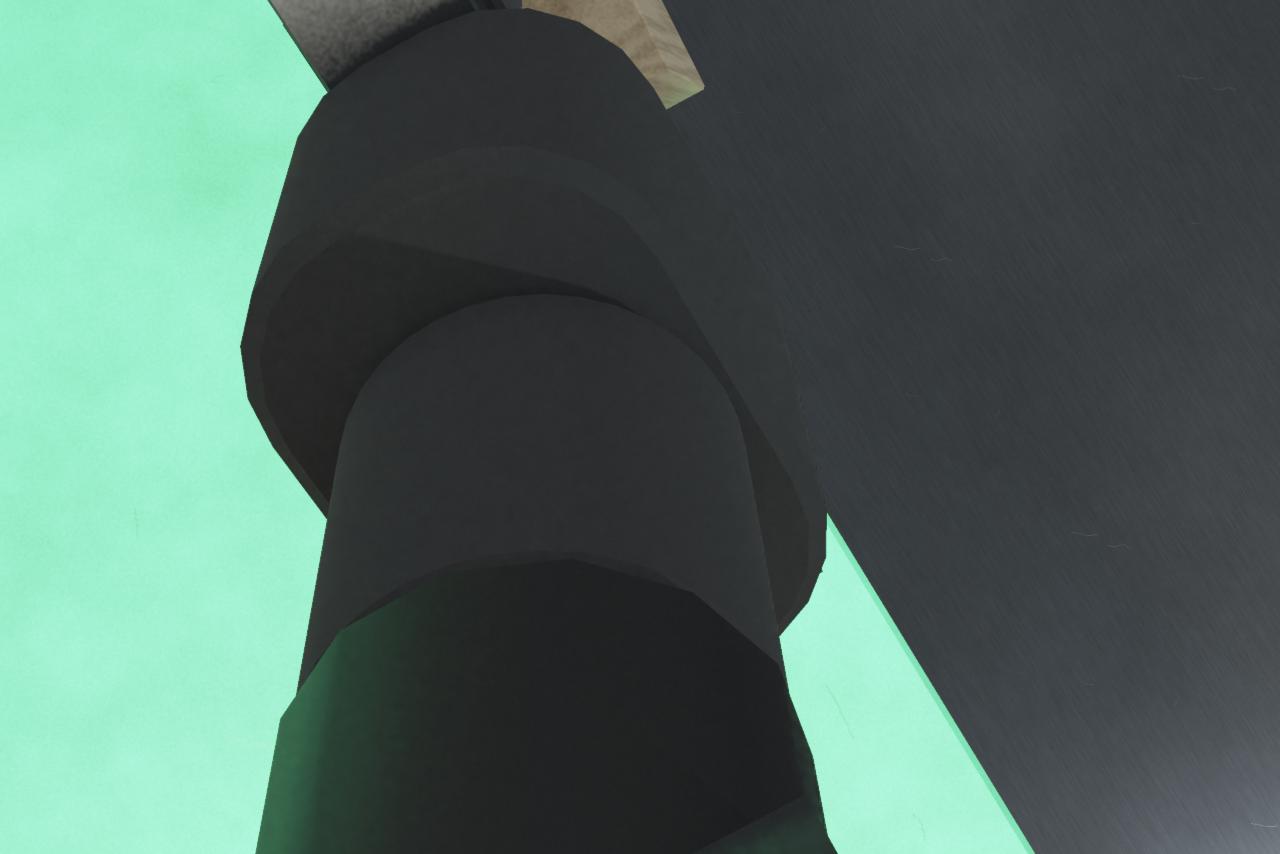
Prompt: What's the depth of the spot at (546, 502) in this frame (inches)? No need to be exact. Format: JSON
Response: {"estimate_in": 7}

Prompt: If I'm looking through this camera, how far away is the spot at (318, 220) (inches)? No need to be exact. Format: JSON
Response: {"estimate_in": 9}

Prompt: Compute the depth of the spot at (403, 755) in camera coordinates. Give it in inches. No need to be exact. Format: JSON
Response: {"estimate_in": 6}

Prompt: Guess how far the spot at (1106, 457) is from the lens. Give it in inches. No need to be exact. Format: JSON
Response: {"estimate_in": 56}

Prompt: Tell me how far into the scene the spot at (253, 388) sits, measured from the camera. Give it in inches. No need to be exact. Format: JSON
Response: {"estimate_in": 9}

Prompt: Please tell me the depth of the spot at (586, 589) as seen from the camera. Give it in inches. No need to be exact. Format: JSON
Response: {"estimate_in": 7}

Prompt: Estimate the distance that separates the spot at (403, 755) and the spot at (1106, 457). Give it in inches. No need to be exact. Format: JSON
Response: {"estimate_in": 52}

